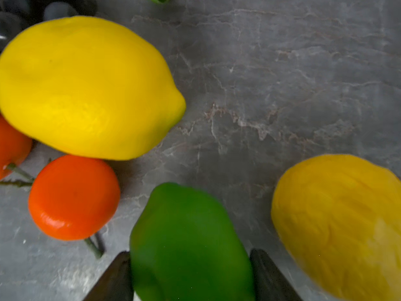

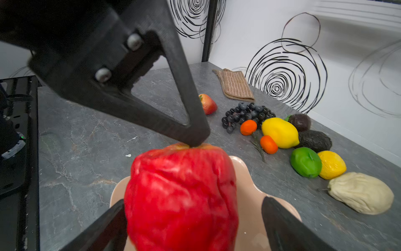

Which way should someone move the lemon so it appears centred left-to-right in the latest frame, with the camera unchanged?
Left
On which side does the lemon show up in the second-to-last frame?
Left
